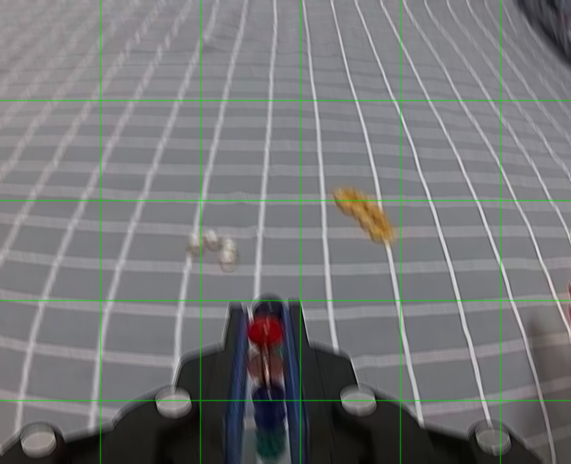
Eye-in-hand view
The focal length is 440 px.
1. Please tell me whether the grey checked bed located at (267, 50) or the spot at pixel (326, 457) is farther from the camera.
the grey checked bed located at (267, 50)
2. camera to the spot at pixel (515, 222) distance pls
365 millimeters
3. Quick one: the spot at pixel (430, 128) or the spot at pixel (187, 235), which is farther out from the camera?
the spot at pixel (430, 128)
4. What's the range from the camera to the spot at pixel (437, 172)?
405 millimeters
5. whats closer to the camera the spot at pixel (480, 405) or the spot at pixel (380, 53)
the spot at pixel (480, 405)
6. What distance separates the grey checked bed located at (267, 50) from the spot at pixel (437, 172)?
288 millimeters
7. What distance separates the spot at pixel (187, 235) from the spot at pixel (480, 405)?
243 millimeters
